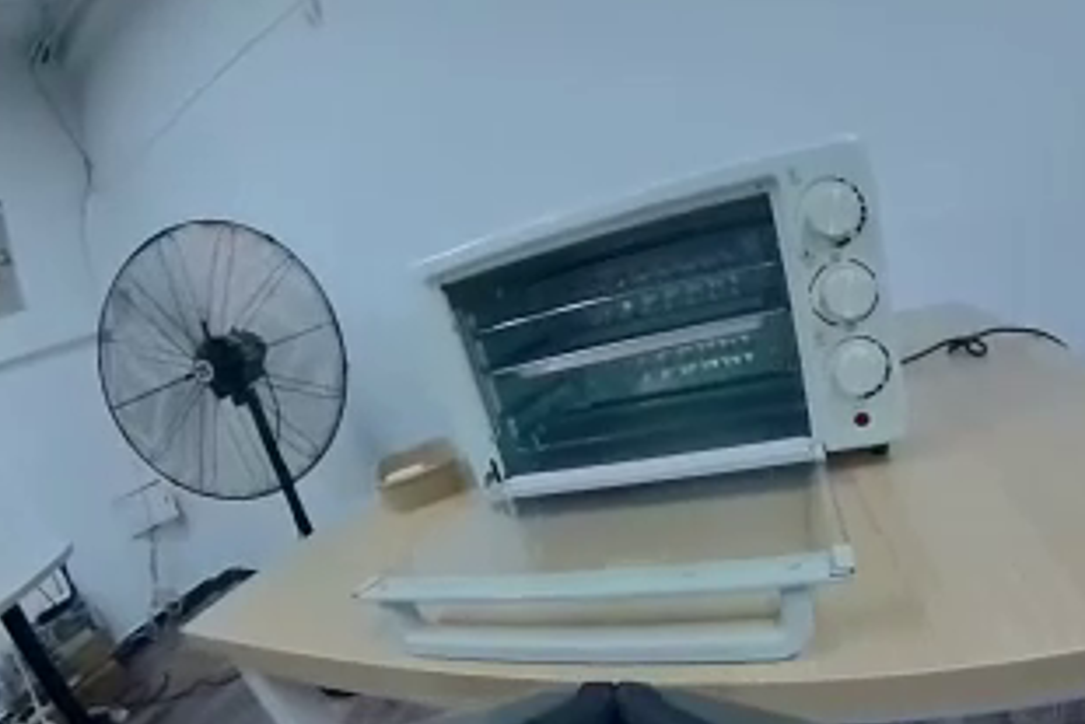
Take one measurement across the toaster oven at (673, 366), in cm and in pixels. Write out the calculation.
Real size ~ 24.7 cm
Edges: (642, 199), (694, 474)
Size in pixels = sqrt((694 - 642)**2 + (474 - 199)**2) = 280 px
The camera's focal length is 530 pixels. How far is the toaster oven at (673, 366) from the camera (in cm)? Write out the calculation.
Depth = focal length * real size / size in pixels = 530 * 24.7 / 280 = 46.8 cm
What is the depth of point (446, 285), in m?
0.496
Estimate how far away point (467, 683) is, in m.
0.321
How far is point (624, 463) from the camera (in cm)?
50.7
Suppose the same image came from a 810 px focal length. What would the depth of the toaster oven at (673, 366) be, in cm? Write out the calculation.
Depth = focal length * real size / size in pixels = 810 * 24.7 / 280 = 71.5 cm
